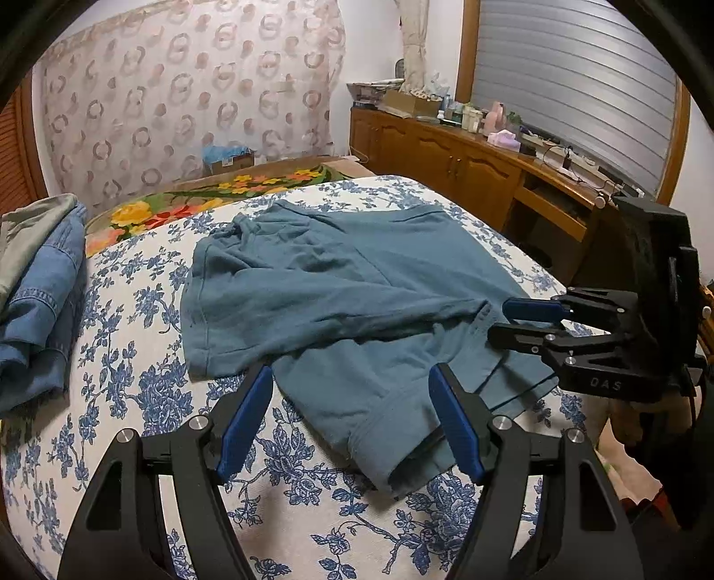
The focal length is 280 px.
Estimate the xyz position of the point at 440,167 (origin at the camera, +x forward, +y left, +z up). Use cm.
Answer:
(137.3, -50.7, 75.0)

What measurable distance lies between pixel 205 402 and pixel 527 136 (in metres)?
1.78

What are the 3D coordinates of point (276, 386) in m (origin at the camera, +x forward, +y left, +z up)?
(0.169, 0.048, -0.056)

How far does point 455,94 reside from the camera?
4.563ft

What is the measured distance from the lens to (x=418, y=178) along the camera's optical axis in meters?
1.55

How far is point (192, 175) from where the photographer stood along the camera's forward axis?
5.145 ft

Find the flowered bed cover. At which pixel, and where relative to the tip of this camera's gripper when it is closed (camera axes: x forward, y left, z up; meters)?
[134,388], offset (0.019, 0.159, -0.031)

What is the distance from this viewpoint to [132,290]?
219 millimetres

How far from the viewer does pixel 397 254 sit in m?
0.26

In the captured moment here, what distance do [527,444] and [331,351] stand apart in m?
0.14

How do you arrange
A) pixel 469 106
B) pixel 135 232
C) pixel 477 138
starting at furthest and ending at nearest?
pixel 469 106, pixel 477 138, pixel 135 232

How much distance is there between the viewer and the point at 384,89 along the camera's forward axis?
5.033 ft

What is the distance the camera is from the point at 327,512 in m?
0.12

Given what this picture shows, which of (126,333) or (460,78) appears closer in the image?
(126,333)

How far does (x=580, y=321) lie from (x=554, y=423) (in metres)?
0.08

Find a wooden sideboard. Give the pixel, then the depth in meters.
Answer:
[469, 170], 1.213 meters

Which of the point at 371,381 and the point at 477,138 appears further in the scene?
the point at 477,138

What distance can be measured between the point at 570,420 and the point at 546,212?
1139 millimetres

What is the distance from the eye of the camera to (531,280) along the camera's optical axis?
26.6 centimetres
